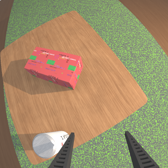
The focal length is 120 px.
- fingertip proximity the can or the box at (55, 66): the can
